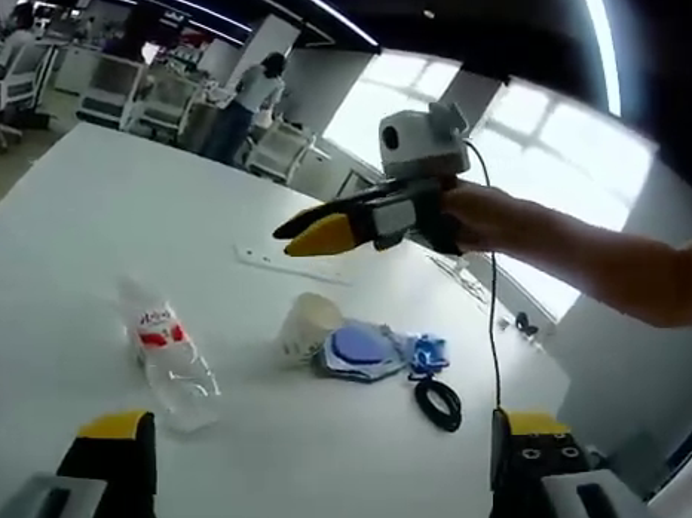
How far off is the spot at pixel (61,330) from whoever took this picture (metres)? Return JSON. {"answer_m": 0.21}
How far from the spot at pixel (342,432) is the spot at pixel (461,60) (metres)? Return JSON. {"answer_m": 3.92}
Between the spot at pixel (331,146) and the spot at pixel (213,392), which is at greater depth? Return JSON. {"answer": "spot at pixel (331,146)"}
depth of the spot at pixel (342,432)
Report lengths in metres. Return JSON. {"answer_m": 0.33}
